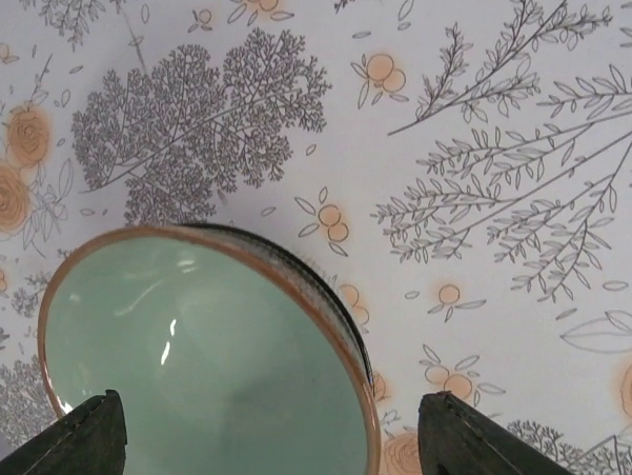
[request] How far ahead of your fingertips is the mint green bowl at (203, 369), counting only the way the gripper faces, in meters? Tell me briefly.
[reply] Approximately 0.078 meters.
[request] How far apart sideways are the gripper tips and the mint green bowl at (203, 369), and in what direction, in meters? Tell me briefly.
[reply] 0.027 meters left.
